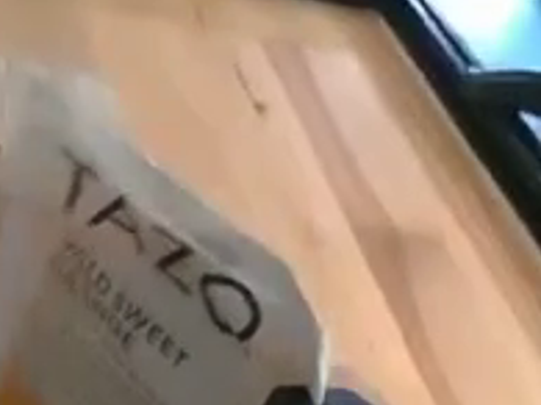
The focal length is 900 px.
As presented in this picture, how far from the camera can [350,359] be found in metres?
0.30

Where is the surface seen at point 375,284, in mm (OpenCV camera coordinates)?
(40, 31, 342)

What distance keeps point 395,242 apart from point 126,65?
140 millimetres

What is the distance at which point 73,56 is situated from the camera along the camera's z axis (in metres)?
0.39

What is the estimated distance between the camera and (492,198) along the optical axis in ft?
1.39

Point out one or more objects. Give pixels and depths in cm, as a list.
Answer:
- white-and-orange tea sachet [129, 367]: 12.6 cm

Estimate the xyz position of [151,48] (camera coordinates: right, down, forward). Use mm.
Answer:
(-55, -69, 416)

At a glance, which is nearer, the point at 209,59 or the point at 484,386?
the point at 484,386

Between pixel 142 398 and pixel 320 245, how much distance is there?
226mm

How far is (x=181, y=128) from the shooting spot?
1.226 ft

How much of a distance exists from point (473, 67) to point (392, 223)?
0.464 feet

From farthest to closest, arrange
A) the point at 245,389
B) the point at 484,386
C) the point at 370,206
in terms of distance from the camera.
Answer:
the point at 370,206, the point at 484,386, the point at 245,389

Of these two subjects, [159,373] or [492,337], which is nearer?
[159,373]

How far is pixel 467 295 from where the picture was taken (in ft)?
1.17

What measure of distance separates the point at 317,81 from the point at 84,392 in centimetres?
33.4

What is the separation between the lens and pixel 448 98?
1.568 feet

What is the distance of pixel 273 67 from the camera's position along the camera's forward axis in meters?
0.44

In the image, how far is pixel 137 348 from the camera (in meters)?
0.12
